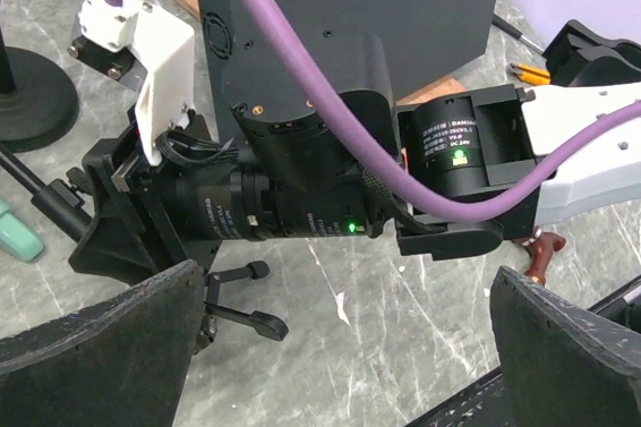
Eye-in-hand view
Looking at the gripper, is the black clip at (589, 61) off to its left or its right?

right

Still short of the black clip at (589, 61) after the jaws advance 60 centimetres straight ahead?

no

